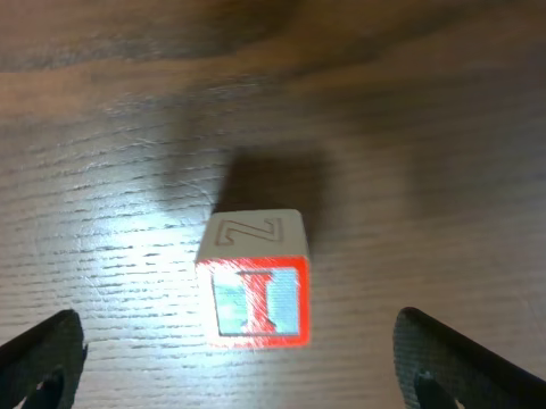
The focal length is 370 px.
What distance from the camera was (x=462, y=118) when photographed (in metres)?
0.112

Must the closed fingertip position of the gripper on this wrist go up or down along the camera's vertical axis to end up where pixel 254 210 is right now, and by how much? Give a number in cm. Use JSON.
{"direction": "up", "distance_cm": 3.2}

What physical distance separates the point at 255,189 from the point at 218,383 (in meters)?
0.087

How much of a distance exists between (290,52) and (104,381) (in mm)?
148

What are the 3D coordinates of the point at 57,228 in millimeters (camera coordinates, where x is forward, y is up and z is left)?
(122, -9, 76)

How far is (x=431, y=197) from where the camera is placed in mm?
121

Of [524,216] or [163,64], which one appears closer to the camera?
[163,64]

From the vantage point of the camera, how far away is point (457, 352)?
0.074 m

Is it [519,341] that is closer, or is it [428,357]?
[428,357]

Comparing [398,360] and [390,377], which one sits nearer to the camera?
[398,360]

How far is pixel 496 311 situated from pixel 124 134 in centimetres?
14.0

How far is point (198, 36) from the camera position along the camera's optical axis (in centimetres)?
10.1

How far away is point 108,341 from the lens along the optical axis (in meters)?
0.142

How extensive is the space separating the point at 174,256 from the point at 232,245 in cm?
3.7

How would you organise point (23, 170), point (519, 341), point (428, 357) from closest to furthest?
point (428, 357), point (23, 170), point (519, 341)

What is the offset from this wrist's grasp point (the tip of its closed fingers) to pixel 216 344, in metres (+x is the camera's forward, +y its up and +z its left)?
(0.009, -0.005, 0.005)

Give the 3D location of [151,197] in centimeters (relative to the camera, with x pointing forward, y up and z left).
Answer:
(11.9, 0.2, 4.0)

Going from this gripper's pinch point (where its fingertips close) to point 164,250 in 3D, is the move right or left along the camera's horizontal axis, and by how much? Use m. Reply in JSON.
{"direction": "left", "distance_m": 0.028}

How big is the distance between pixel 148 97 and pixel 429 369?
10.1 cm

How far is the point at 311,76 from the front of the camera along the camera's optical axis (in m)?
0.106

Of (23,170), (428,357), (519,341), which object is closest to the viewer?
(428,357)

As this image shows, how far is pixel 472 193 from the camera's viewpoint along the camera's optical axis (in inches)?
4.75

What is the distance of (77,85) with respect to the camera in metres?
0.104

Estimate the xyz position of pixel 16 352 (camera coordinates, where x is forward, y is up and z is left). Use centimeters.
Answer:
(6.5, -2.8, 4.9)

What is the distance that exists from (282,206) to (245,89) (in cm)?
3.9

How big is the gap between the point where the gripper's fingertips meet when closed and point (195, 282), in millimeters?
42

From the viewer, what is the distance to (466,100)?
11.0 centimetres
